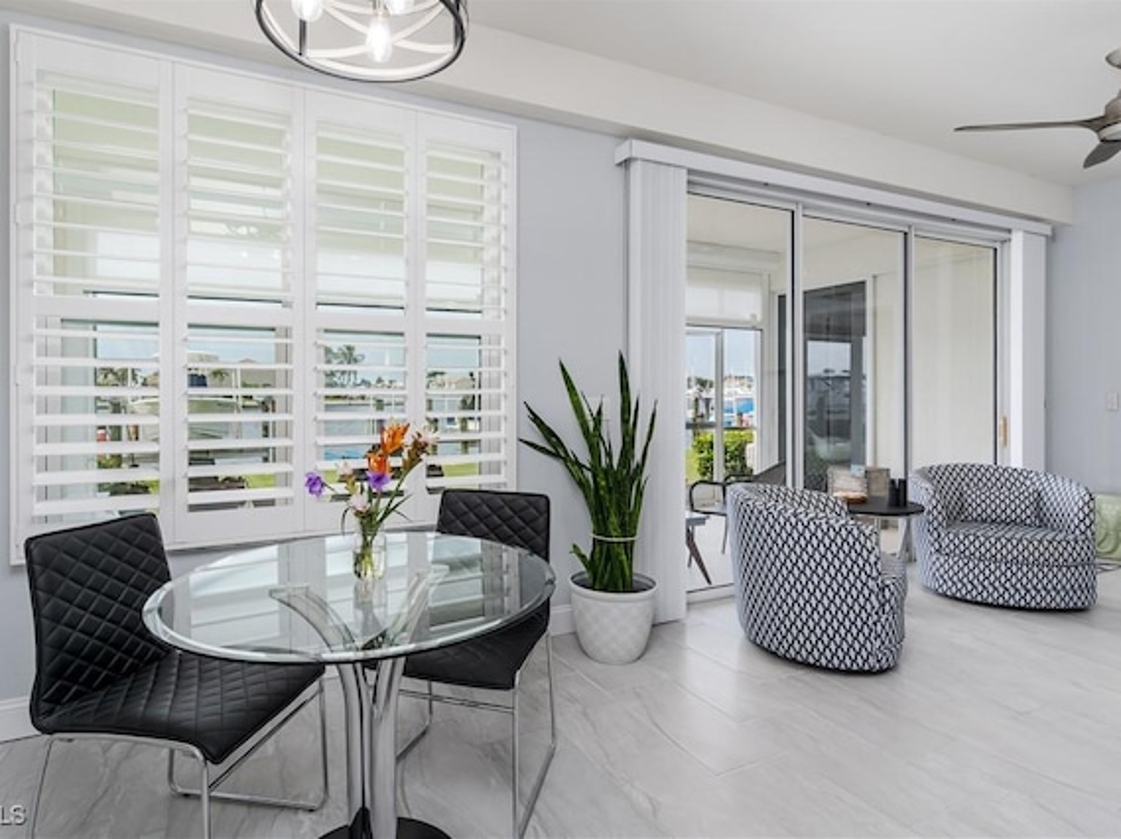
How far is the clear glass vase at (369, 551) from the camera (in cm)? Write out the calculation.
Edge pixels: (370, 530), (369, 581)
Actual size ~ 14.8 cm
Size in the image = sqrt((370 - 369)**2 + (581 - 530)**2) = 51 px
Focal length ~ 660 px
Depth = focal length * actual size / size in the image = 660 * 14.8 / 51 = 191.5 cm
